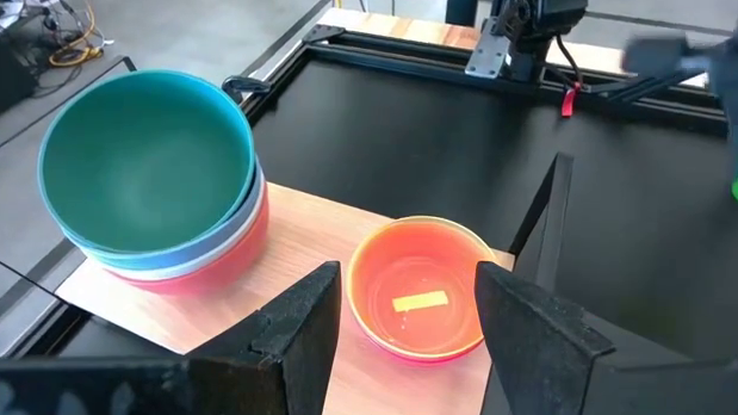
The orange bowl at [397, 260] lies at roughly 341 millimetres from the camera.
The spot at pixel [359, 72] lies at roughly 655 millimetres from the camera.
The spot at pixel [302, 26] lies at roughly 2809 millimetres from the camera.
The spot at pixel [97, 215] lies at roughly 293 millimetres from the camera.
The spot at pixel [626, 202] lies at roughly 450 millimetres from the camera.
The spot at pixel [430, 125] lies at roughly 558 millimetres from the camera.
